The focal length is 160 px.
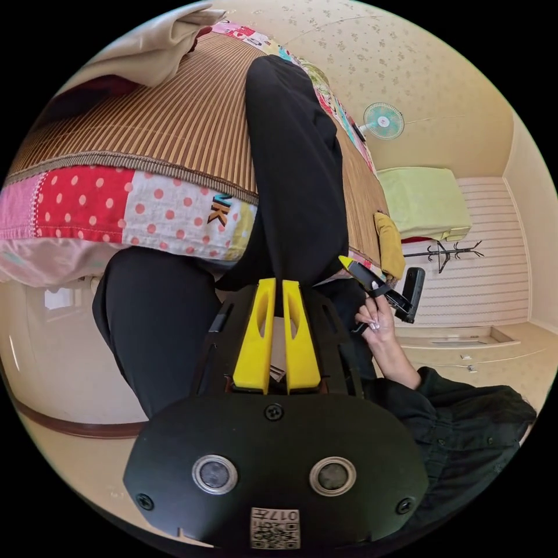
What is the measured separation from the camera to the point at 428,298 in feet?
6.366

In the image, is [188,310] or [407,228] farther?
[407,228]

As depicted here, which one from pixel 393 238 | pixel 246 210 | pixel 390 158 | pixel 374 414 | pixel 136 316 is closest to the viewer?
pixel 374 414

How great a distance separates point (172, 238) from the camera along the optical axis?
0.143m

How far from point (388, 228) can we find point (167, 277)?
986 millimetres

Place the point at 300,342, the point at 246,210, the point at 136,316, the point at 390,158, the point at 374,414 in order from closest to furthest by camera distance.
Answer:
the point at 374,414 → the point at 300,342 → the point at 136,316 → the point at 246,210 → the point at 390,158

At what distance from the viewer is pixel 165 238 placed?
0.137 meters

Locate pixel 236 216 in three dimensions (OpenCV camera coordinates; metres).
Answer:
(-0.054, -0.081, 0.180)

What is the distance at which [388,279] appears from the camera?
0.886 m

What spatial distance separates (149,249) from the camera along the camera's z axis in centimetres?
13.9

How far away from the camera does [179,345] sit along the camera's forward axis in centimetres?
13.8

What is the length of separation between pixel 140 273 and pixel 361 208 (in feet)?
2.440

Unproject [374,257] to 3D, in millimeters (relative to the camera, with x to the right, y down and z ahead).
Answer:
(419, -122, 669)

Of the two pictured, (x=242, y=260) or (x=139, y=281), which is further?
(x=242, y=260)

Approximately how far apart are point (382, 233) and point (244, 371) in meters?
0.954

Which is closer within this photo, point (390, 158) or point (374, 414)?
point (374, 414)

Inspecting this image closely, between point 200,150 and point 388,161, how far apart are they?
262.1cm

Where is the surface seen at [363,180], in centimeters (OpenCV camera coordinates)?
(45.5, -58.2, 74.0)

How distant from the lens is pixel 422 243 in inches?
74.70

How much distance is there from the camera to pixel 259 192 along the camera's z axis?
0.176 m

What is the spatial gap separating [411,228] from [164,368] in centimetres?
253.8

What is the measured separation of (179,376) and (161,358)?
0.082ft

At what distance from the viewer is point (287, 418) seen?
4.4 centimetres
